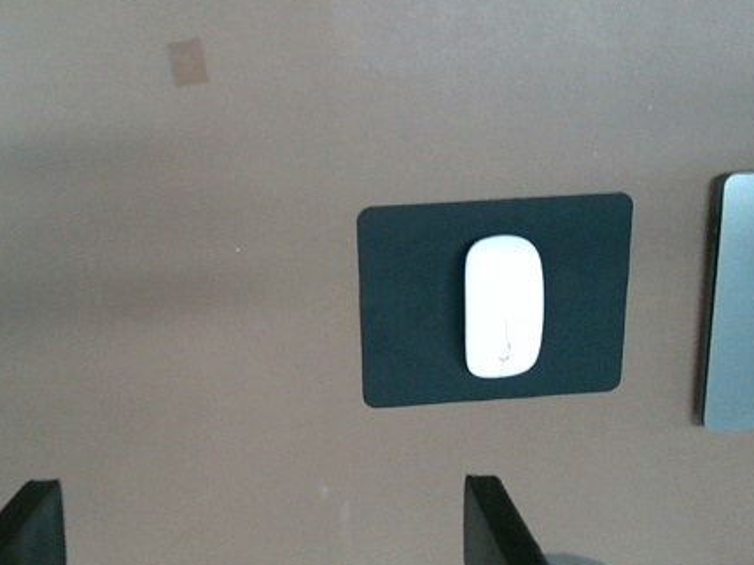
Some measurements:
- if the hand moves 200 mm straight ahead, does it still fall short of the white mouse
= yep
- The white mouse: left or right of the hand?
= right
